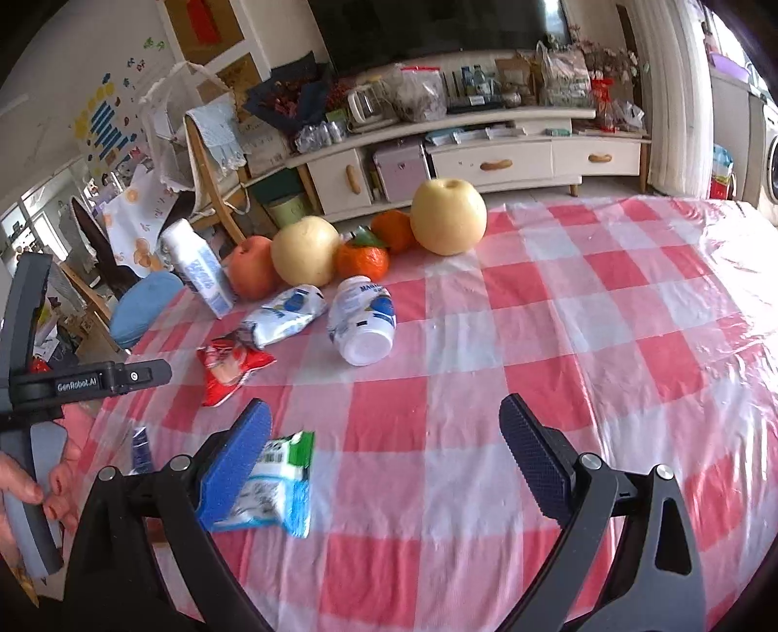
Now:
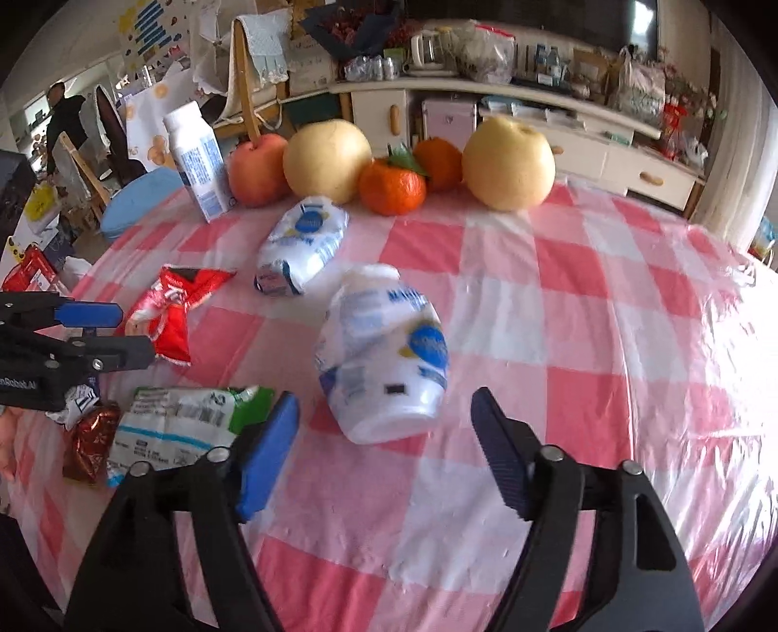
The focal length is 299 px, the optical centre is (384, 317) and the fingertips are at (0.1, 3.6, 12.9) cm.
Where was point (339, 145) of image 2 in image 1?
[313, 239]
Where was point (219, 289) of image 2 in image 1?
[249, 371]
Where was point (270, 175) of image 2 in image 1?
[263, 272]
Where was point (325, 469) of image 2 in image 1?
[361, 475]
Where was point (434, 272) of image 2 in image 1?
[407, 321]
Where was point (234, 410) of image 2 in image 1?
[289, 450]
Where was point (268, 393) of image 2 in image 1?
[309, 435]
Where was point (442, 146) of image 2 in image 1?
[393, 217]
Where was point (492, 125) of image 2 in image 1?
[425, 189]
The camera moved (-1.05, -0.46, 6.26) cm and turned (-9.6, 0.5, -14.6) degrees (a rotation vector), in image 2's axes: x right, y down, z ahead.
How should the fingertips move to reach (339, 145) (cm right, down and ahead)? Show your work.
In image 1: (313, 239)
Lens distortion: too large to triangulate
Depth by eye ~ 20.6 cm
Right of the camera ~ -3.6 cm
Down from the camera ~ -13.6 cm
Offset = (right, down, depth) - fingertips = (-3.6, -13.6, 20.6) - (0.1, 3.6, 12.9) = (-3.7, -17.2, 7.7) cm
Between the fingers? no
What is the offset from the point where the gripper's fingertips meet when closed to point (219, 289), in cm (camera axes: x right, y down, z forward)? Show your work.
In image 1: (249, 371)
Lens distortion: too large to triangulate
Depth by eye ~ 20.2 cm
Right of the camera ~ -12.6 cm
Down from the camera ~ -2.1 cm
Offset = (right, down, depth) - fingertips = (-12.6, -2.1, 20.2) - (0.1, 3.6, 12.9) = (-12.7, -5.7, 7.3) cm
Between the fingers? no
